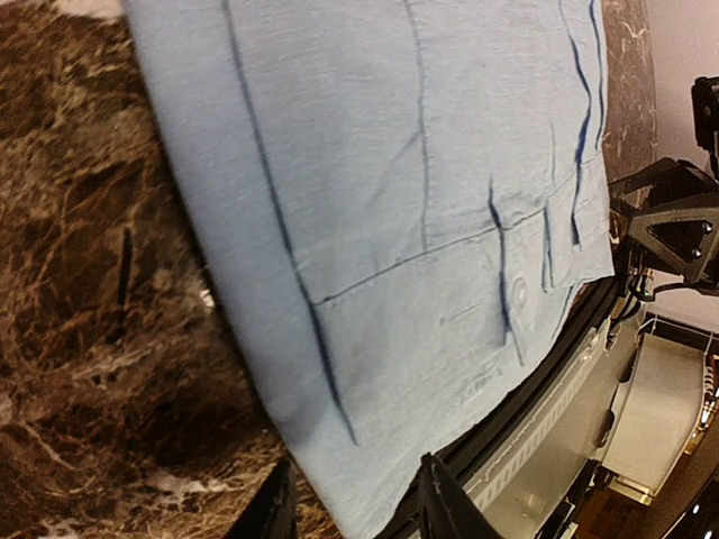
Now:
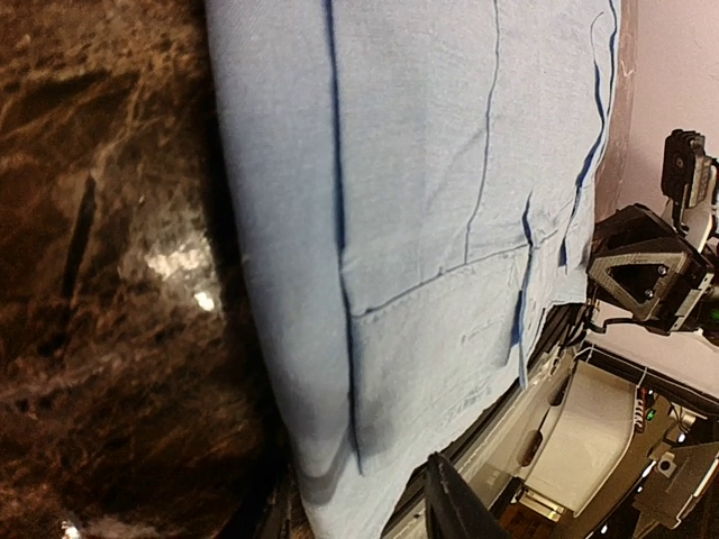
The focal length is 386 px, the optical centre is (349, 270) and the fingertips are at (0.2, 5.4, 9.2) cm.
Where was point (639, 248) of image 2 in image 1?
[679, 205]
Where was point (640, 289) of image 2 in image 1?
[687, 248]
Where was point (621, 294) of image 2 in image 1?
[667, 254]
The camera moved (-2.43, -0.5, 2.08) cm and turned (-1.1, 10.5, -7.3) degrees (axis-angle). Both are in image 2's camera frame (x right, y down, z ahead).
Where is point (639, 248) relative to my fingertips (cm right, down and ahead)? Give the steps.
Match in image 1: (679, 205)
Lens distortion: too large to triangulate
Depth by eye ≈ 21.5 cm
Right of the camera ≈ 20.1 cm
Down from the camera ≈ -1.5 cm
From the fingertips = (right, down, depth) - fingertips = (20.1, -1.5, 21.5) - (0.2, 5.4, 9.2) = (19.9, -6.9, 12.3) cm
Would closing now pinch that exact spot? no
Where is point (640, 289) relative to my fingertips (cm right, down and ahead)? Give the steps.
Match in image 1: (687, 248)
Lens distortion: too large to triangulate
Depth by eye ≈ 23.0 cm
Right of the camera ≈ 21.6 cm
Down from the camera ≈ 1.4 cm
From the fingertips = (right, down, depth) - fingertips = (21.6, 1.4, 23.0) - (0.2, 5.4, 9.2) = (21.4, -4.0, 13.8) cm
Would closing now pinch that exact spot? no
